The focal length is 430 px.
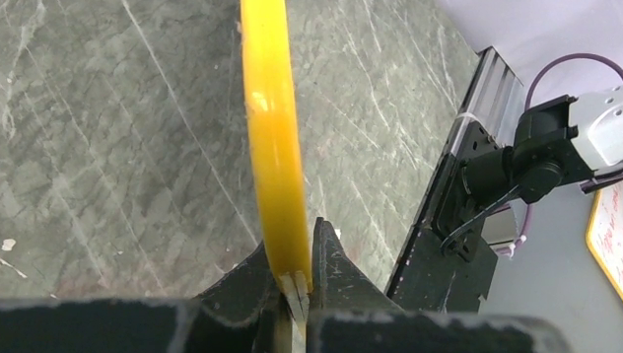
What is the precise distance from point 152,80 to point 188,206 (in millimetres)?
102

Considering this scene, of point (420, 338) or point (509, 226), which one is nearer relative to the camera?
point (420, 338)

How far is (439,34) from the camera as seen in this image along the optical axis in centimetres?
60.7

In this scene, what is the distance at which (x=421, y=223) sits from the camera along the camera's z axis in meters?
0.46

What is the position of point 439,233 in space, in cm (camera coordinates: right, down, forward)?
(14.1, 6.2, 46.3)

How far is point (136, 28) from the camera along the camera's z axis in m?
0.34

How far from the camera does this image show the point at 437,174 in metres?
0.51

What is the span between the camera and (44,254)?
0.849ft

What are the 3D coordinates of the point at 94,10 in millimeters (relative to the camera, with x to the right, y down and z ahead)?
(-162, -124, 321)

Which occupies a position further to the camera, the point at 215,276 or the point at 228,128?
the point at 228,128

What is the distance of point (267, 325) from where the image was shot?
0.06 metres

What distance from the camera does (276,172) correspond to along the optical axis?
0.219 feet

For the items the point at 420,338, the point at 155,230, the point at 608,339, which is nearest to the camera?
the point at 420,338

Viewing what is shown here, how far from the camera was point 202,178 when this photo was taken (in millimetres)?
331

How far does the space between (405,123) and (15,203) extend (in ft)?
1.25

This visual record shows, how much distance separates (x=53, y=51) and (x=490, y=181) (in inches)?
17.02

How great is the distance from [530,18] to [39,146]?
66.0cm

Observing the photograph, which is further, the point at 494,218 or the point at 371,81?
the point at 494,218

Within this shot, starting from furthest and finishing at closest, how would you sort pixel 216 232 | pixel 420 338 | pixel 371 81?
pixel 371 81 → pixel 216 232 → pixel 420 338

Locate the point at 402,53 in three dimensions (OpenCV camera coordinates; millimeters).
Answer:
(117, -157, 539)

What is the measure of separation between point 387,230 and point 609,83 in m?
0.49

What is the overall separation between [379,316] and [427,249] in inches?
17.29

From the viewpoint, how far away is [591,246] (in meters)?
0.68
